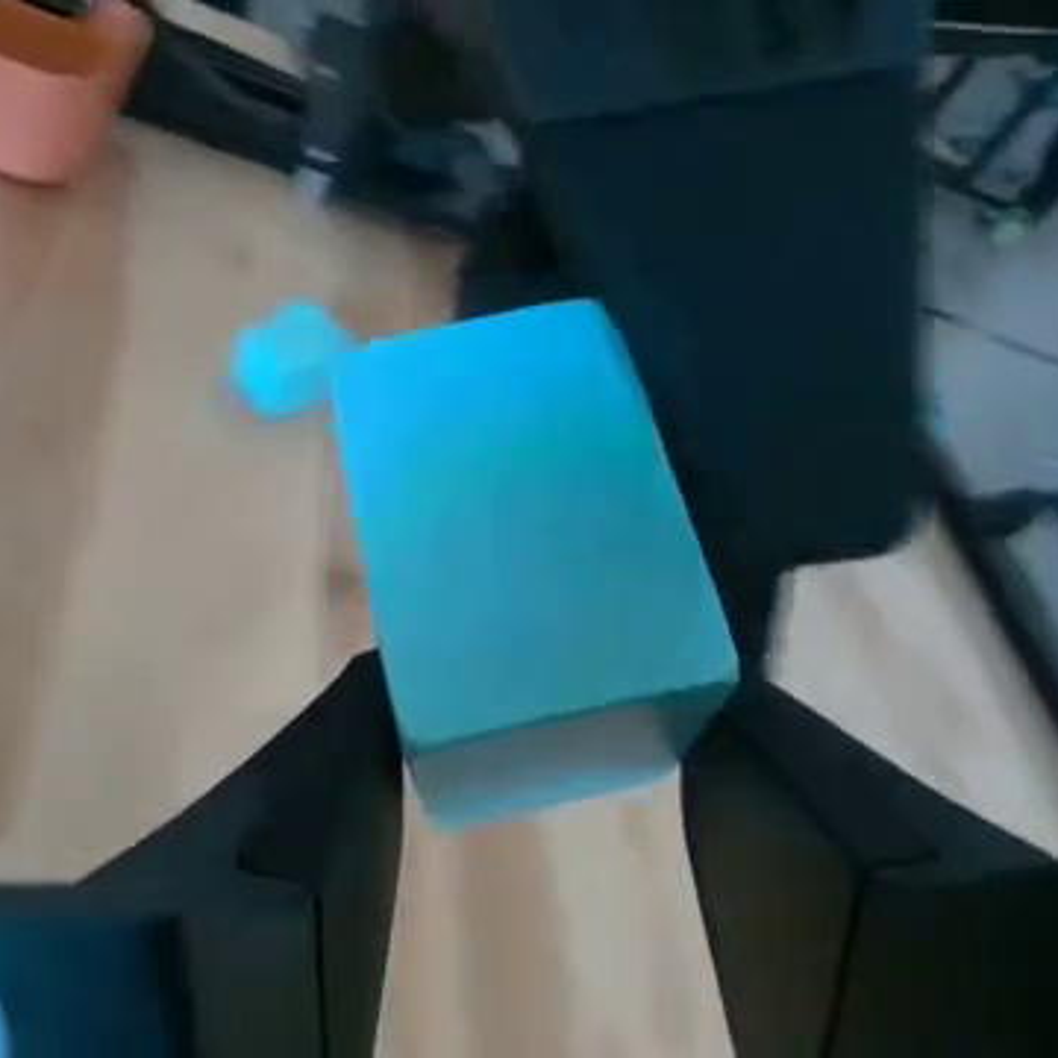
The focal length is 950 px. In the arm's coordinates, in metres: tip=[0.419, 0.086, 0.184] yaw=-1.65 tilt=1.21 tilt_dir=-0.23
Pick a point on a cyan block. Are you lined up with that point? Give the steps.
Cyan block: at (556, 650)
Spot straight below the gripper: (521, 695)
Gap right in the image ≈ -0.009 m (measured parallel to the ground, though from here the point appears right of the landing spot)
Gap up in the image ≈ -0.014 m (measured parallel to the ground, though from here the point appears above the landing spot)
Image right, in the arm's axes = (cos(yaw), sin(yaw)) = (cos(-1.65), sin(-1.65)) = (-0.079, -0.997)
Image up, in the arm's axes = (-sin(yaw), cos(yaw)) = (0.997, -0.079)
Move = gap right × image right + gap up × image up = -0.009 × (-0.079, -0.997) + (-0.014) × (0.997, -0.079) = (-0.013, 0.010) m
Goal = tip + move = (0.419, 0.086) + (-0.013, 0.010) = (0.406, 0.096) m
Length of the move = √((-0.013)² + 0.010²) = 0.016 m
Lined up (within 0.02 m)? 0.016 < 0.02, so yes
